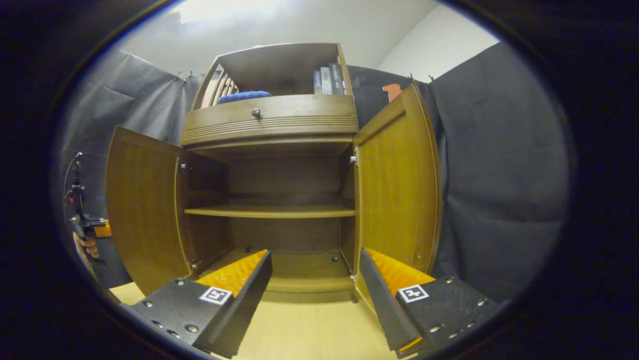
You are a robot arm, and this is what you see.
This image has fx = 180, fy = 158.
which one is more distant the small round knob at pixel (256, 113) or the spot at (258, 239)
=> spot at (258, 239)
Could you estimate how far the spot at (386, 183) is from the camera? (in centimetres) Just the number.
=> 29.6
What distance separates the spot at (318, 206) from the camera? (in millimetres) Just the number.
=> 611
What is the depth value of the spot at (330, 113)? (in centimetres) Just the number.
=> 44.2
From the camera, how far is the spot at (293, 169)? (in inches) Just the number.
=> 29.9
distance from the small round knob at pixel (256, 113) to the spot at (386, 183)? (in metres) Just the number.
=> 0.384
